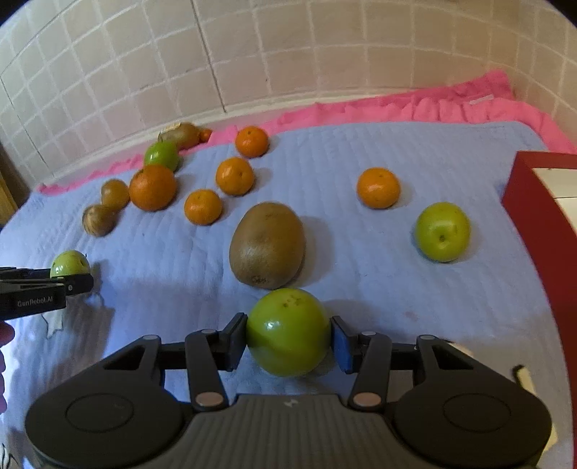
> Imagine walking toward the camera from a point far beyond both objects along its line of sight. Which would you reach second, the green apple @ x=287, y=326 or the kiwi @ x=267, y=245? Answer in JSON.
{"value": "the green apple"}
> If both were identical tools, which would look larger to this wrist camera, the green apple or the kiwi? Answer in JSON.
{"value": "the green apple"}
> If the image is covered over from the bottom upward, is the green apple hidden before the kiwi? Answer in JSON.
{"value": "yes"}
